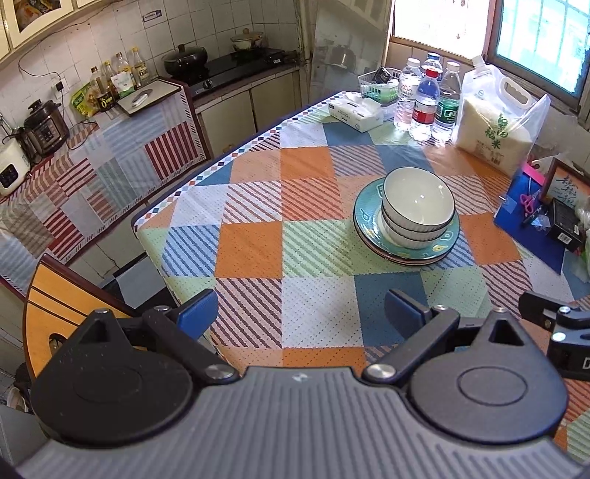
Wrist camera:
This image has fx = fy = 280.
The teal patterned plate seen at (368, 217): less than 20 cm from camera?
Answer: No.
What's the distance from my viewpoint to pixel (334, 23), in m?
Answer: ~1.028 m.
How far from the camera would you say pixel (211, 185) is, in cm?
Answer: ~62.4 cm.
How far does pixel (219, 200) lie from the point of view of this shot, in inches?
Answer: ~23.3 in.
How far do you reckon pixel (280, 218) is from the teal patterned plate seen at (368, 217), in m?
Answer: ~0.172 m.
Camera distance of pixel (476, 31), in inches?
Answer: ~28.3 in.
